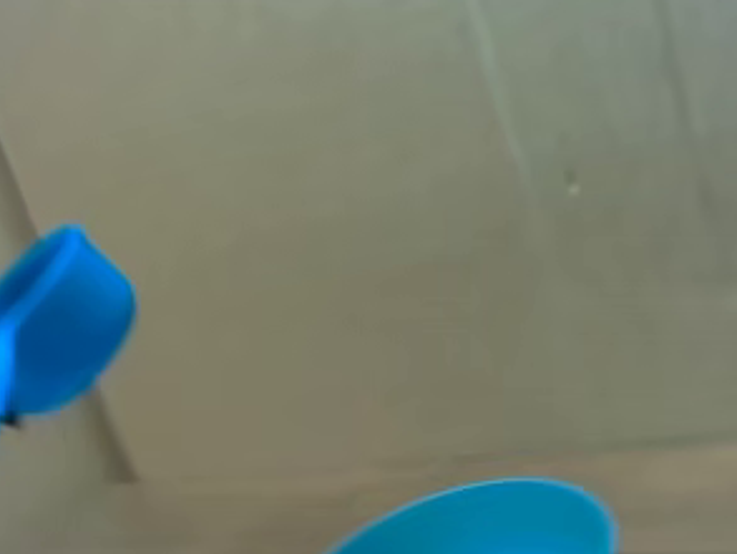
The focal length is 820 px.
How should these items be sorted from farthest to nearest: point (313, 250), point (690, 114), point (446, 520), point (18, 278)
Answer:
point (313, 250)
point (690, 114)
point (446, 520)
point (18, 278)

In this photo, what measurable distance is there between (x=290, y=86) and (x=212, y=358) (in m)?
0.325

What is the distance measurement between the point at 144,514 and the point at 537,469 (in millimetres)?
501

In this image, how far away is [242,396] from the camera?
2.974 ft

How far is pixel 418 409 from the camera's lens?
775mm

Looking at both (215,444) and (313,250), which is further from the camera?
(215,444)

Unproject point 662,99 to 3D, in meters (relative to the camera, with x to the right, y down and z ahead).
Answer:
(0.209, -0.125, 0.577)

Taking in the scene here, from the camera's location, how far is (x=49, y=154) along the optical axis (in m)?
0.968

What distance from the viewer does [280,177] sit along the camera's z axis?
0.792 meters

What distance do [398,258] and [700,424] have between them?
29.3 centimetres

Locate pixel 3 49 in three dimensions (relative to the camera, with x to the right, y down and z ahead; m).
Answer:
(-0.407, -0.254, 0.958)

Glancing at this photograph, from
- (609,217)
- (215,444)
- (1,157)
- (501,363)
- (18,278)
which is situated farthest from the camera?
(1,157)

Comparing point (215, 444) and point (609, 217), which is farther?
point (215, 444)

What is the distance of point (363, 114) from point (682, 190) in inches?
10.97

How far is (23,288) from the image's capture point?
412 mm

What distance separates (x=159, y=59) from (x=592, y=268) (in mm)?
475

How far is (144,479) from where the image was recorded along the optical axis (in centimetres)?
105.5

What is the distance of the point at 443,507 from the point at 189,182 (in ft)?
1.703

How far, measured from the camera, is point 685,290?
1.978 feet

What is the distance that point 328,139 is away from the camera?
0.748 meters

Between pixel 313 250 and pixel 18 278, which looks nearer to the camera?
pixel 18 278

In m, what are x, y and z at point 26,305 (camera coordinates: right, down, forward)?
(-0.143, 0.013, 0.351)

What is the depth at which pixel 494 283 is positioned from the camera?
2.280 feet
